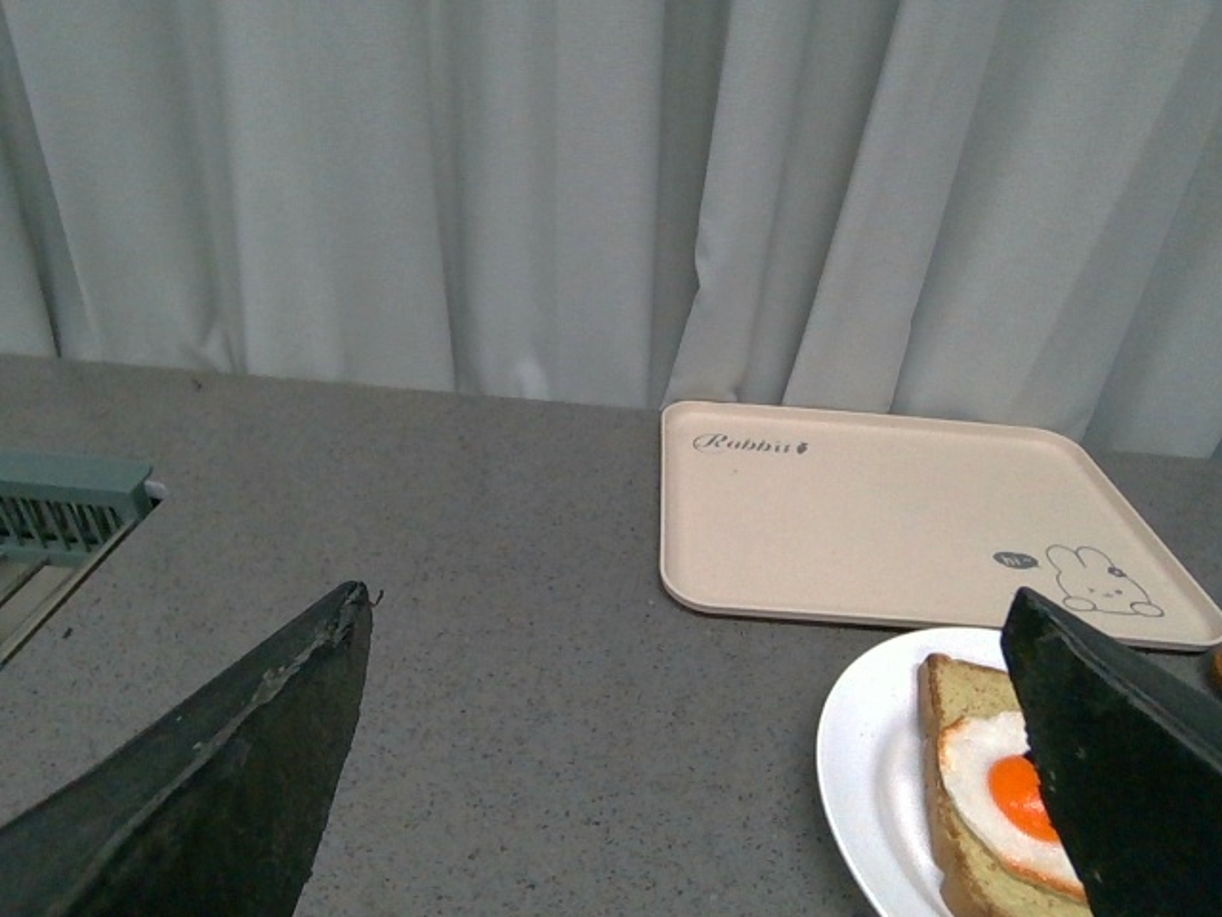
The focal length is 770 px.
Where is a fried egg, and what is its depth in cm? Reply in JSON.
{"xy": [990, 782], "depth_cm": 35.7}
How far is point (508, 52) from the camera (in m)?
0.551
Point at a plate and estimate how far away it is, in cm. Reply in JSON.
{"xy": [867, 746], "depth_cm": 38.6}
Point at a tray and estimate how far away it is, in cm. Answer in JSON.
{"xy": [804, 514], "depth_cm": 58.2}
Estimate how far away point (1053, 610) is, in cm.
9.1
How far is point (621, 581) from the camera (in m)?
0.508
